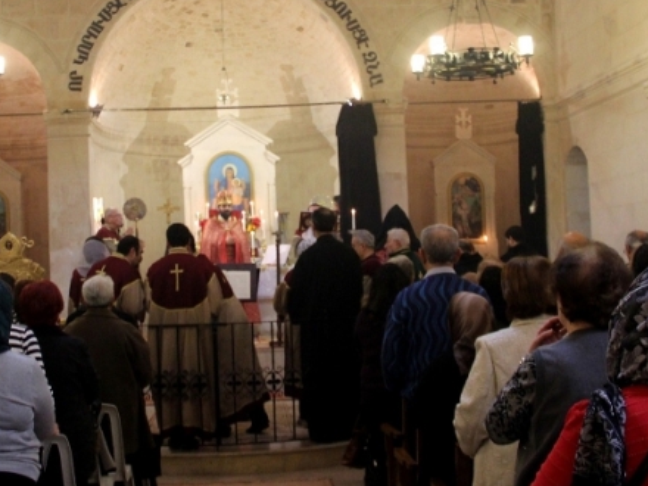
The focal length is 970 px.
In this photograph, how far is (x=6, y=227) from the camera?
15663mm

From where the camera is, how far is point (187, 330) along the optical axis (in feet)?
22.2

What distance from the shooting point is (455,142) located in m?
15.4

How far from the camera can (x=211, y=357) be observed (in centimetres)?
684

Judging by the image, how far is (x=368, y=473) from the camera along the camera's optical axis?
585 cm

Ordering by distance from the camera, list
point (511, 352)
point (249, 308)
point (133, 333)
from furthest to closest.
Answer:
1. point (249, 308)
2. point (133, 333)
3. point (511, 352)

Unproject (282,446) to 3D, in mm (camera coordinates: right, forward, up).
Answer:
(-306, 7024, -1474)

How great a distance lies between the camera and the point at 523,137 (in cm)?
1306

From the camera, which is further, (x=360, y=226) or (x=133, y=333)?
(x=360, y=226)

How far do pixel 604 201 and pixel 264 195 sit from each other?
6.13 meters

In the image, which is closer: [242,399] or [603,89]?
[242,399]

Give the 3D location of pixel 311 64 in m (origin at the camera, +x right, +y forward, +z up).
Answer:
(-0.20, 15.17, 2.79)

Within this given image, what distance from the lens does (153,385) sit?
6651 millimetres

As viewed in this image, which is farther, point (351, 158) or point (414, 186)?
point (414, 186)

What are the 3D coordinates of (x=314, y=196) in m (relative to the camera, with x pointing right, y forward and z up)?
(-0.17, 16.38, 0.78)

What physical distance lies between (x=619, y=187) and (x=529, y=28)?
290 centimetres

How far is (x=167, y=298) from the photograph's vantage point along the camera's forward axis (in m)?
6.80

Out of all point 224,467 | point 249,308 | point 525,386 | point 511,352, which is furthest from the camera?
point 249,308

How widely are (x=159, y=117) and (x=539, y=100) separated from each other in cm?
659

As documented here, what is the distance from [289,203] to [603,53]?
6647mm

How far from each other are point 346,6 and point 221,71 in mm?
3958

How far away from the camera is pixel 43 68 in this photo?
12.4 metres

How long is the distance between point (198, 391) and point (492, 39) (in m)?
8.90
